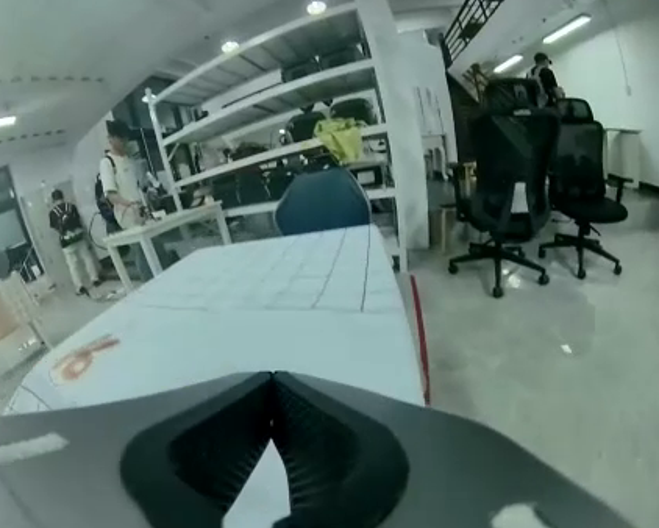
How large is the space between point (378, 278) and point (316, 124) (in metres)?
1.545

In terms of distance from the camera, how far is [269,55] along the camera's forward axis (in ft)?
4.752

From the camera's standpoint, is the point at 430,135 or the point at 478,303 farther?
the point at 430,135

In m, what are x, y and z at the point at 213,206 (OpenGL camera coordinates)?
(-0.886, 0.447, -1.628)

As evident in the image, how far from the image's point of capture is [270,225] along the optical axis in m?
2.551

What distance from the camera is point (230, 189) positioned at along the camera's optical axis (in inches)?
74.00

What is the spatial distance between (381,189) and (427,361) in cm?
108.4

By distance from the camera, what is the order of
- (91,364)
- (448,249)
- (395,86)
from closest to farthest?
1. (91,364)
2. (395,86)
3. (448,249)

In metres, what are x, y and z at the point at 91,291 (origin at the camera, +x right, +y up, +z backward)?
(-3.258, -0.425, -2.217)

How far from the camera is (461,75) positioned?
4.560 meters

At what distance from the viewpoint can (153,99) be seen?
145.2cm

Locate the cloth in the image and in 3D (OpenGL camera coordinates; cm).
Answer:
[272,291], at (-9.9, -4.9, -40.3)

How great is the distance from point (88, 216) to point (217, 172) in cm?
344.3

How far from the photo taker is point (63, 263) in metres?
2.183

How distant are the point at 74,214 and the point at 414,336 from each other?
4102mm

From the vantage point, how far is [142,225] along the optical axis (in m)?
1.139

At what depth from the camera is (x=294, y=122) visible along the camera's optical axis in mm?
1542

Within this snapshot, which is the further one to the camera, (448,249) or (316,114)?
(448,249)
